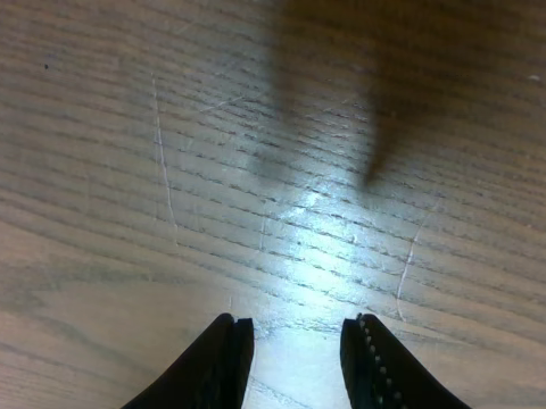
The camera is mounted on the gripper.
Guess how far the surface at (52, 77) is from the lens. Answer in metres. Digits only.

0.11

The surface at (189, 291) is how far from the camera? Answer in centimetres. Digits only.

15

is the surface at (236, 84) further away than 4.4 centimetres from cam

Yes

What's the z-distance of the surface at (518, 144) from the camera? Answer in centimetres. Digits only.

10

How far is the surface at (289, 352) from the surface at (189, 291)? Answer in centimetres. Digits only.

5

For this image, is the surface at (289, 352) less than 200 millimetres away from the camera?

Yes

